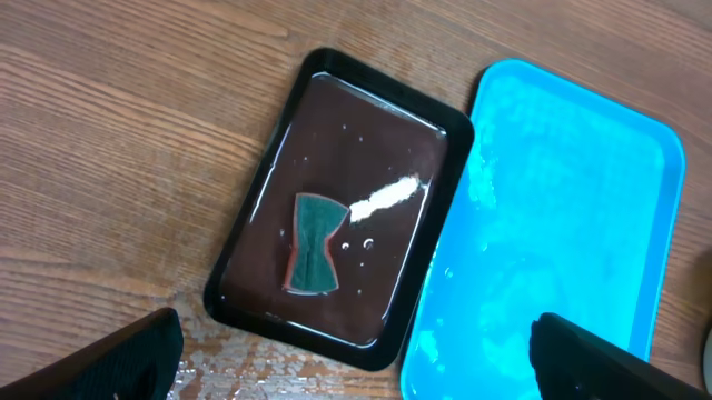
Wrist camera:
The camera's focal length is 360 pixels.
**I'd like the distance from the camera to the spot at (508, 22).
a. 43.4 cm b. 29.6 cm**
a.

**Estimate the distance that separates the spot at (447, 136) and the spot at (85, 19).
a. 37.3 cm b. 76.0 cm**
a.

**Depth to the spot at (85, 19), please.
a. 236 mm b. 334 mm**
b.

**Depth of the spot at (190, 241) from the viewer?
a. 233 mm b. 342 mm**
b.

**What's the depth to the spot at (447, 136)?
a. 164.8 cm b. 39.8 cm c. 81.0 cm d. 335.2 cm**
b.

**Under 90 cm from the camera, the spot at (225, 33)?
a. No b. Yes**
b.

